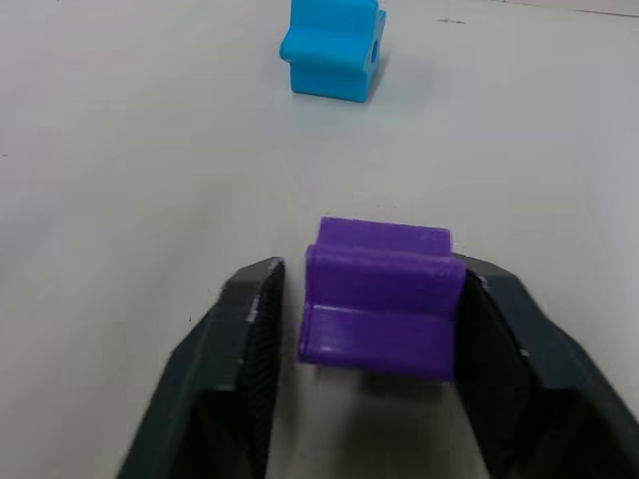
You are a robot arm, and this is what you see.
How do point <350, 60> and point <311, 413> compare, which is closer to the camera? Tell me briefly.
Closer: point <311, 413>
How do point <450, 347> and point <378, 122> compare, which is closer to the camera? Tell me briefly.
Closer: point <450, 347>
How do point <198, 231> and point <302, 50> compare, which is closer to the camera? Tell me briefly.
Closer: point <198, 231>
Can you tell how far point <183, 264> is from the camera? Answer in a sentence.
The camera is 10.4 cm from point <183, 264>.
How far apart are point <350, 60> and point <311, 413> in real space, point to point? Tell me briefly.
Around 10.7 cm.
